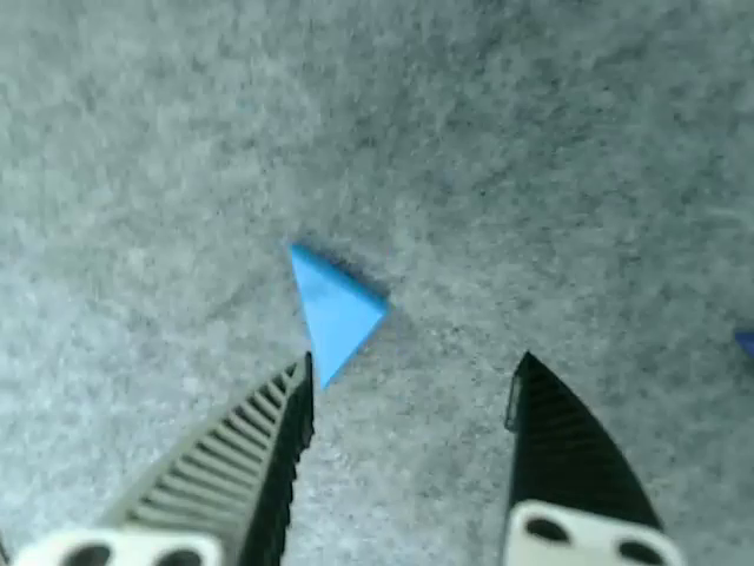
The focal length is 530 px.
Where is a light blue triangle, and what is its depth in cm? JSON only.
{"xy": [336, 309], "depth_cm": 15.5}
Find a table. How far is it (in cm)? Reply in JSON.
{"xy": [588, 140], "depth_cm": 14.4}
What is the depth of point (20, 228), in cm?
15.9
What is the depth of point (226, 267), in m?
0.160
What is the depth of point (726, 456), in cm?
17.9
